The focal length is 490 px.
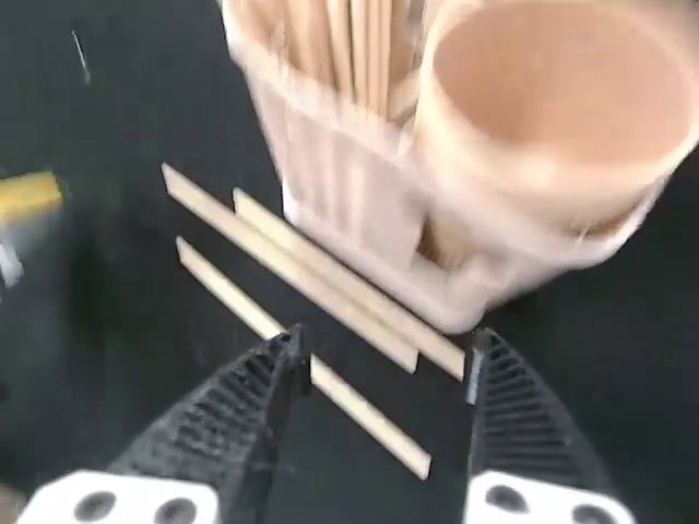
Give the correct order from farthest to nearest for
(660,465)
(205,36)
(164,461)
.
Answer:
(205,36), (660,465), (164,461)

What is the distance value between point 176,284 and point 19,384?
10.3 centimetres

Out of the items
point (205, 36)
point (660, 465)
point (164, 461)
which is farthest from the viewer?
point (205, 36)

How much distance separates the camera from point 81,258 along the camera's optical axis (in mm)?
294

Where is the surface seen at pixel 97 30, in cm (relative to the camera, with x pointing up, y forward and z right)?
(14.7, 32.6, -16.1)

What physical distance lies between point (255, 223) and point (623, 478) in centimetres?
24.5

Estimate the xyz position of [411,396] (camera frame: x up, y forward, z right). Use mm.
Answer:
(-78, 272, 37)

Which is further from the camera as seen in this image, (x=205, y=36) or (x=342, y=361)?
(x=205, y=36)

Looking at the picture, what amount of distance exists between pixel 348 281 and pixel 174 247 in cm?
10.5

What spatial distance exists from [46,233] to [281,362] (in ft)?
0.822

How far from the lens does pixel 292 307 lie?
284mm

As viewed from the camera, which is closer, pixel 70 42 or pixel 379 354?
pixel 379 354

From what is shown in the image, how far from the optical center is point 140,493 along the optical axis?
74 mm

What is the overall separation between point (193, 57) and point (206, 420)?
286 mm

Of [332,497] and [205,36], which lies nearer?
[332,497]

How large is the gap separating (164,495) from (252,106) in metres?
0.272

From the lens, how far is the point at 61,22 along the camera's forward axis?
328 millimetres

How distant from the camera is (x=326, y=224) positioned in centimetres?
29.3

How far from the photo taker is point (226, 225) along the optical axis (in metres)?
0.295

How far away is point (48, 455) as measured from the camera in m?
0.271

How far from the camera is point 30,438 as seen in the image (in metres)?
0.273

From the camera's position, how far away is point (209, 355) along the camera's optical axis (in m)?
0.280

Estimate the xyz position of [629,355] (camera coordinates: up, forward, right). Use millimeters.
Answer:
(-55, 275, 158)
